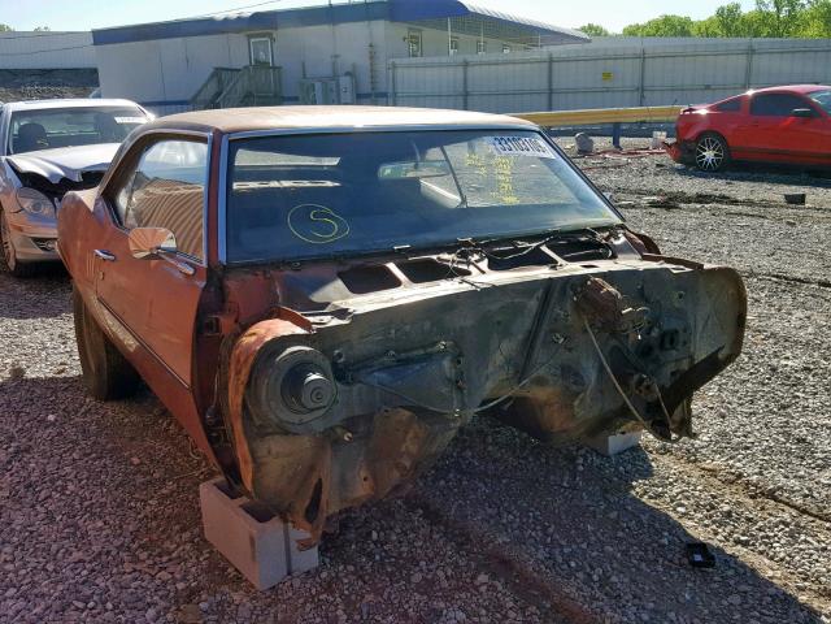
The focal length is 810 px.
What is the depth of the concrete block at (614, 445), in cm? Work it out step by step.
Edges: (587, 444), (641, 438)
Physical size ≈ 26.6 cm
Size in pixels = √((641 − 587)² + (444 − 438)²) = 54 px
Depth = focal length × physical size ÷ size in pixels = 810 × 26.6 ÷ 54 = 399.0 cm
